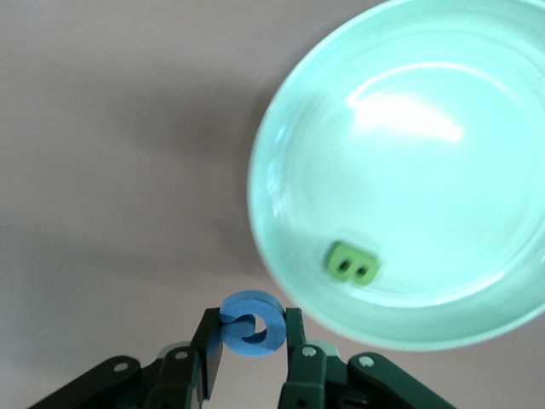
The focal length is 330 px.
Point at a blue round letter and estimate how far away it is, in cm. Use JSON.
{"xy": [250, 324], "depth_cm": 14.9}
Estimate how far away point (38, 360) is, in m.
0.262
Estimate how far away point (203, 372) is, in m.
0.123
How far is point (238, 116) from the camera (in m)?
0.195
